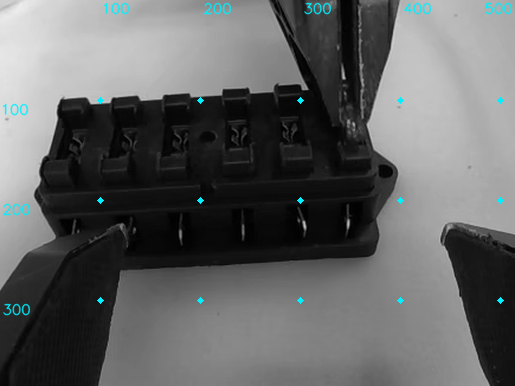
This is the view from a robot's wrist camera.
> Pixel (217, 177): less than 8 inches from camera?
Yes.
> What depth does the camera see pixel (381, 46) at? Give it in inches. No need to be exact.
5 inches.
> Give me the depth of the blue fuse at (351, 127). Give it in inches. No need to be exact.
5 inches.
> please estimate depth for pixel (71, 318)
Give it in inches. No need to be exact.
3 inches.
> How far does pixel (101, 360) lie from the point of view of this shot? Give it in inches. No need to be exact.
3 inches.
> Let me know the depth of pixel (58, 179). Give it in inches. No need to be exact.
5 inches.
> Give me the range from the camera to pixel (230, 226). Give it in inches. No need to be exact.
5 inches.
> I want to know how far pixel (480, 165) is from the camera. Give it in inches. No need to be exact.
6 inches.
